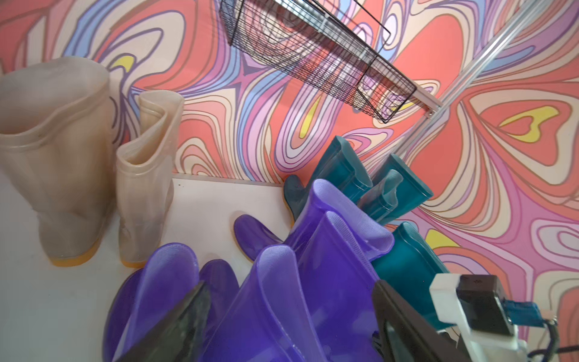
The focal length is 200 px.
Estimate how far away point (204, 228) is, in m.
0.479
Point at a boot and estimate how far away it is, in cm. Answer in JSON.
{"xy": [145, 157], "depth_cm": 22.2}
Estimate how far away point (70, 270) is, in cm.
32.2
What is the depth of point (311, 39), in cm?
46.6
